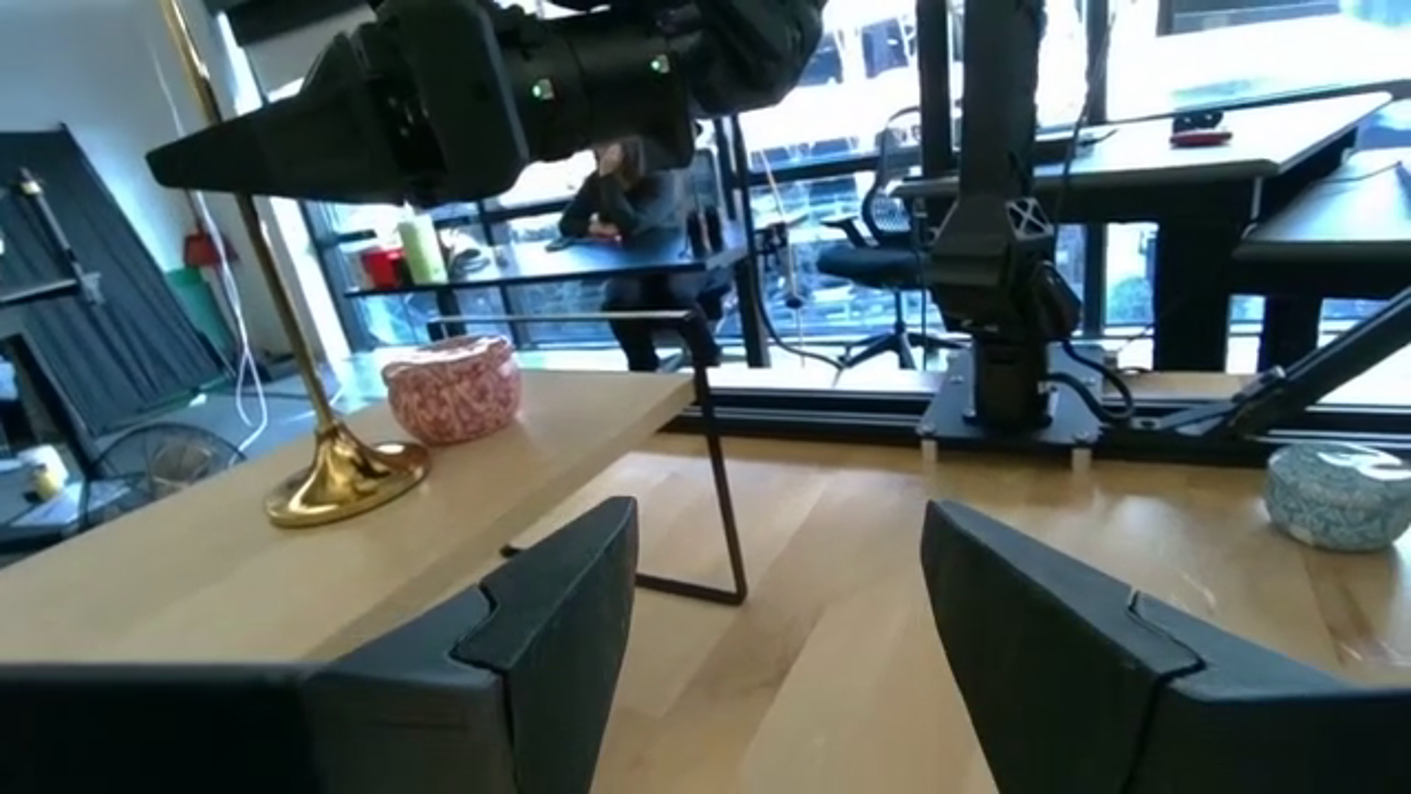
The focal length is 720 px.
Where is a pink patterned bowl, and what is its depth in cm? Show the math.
Position in the image: (450, 387)
Edges: (391, 407), (518, 375)
Apparent size = √((518 - 391)² + (407 - 375)²) = 131 px
Actual size ≈ 6.1 cm
Depth = focal length · actual size / apparent size = 720 · 6.1 / 131 = 33.5 cm
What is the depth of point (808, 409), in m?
0.68
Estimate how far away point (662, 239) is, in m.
2.42
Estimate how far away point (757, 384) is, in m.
0.73
